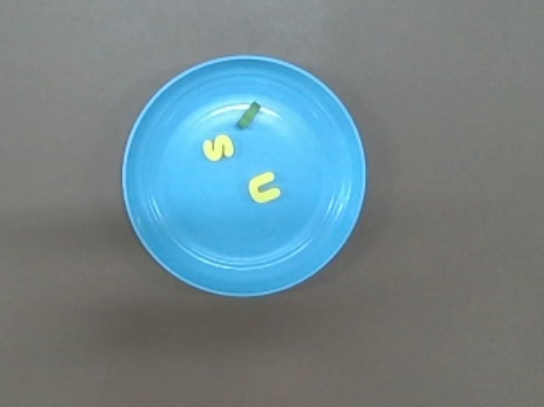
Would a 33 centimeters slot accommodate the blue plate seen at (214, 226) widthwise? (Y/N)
Y
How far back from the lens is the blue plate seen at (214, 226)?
53.1 centimeters
